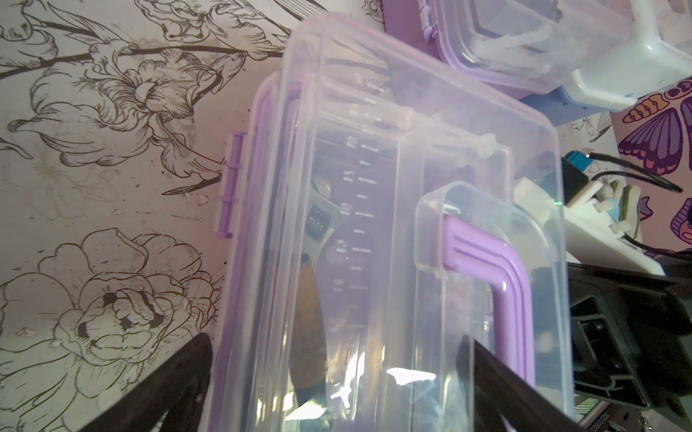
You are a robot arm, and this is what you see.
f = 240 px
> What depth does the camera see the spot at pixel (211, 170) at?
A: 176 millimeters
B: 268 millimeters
A
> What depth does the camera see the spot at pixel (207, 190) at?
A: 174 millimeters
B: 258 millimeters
A
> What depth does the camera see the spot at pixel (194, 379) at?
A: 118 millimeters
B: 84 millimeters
B
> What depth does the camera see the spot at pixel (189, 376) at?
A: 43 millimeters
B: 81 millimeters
B
